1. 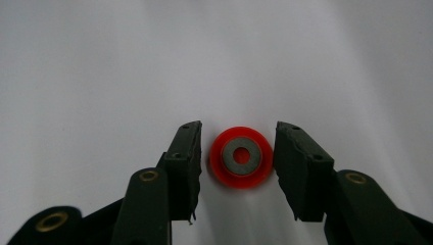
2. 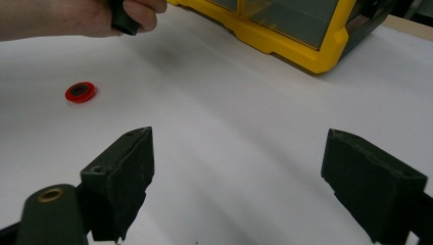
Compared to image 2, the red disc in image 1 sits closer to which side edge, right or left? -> Right.
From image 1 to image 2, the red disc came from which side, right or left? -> Right.
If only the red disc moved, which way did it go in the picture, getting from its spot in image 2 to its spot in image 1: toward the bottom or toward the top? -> Toward the bottom.
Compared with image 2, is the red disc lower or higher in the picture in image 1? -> Lower.
